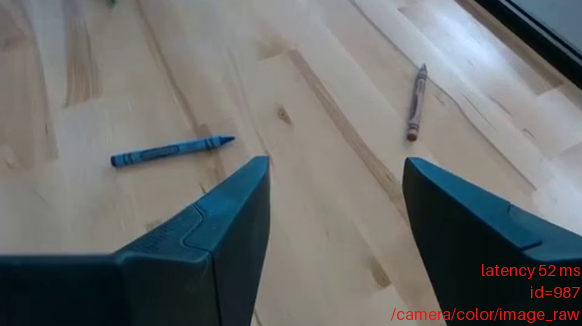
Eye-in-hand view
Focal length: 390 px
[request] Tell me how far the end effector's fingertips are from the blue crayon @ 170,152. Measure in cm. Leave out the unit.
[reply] 21.9
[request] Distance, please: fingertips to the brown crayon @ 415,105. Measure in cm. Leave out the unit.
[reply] 25.0
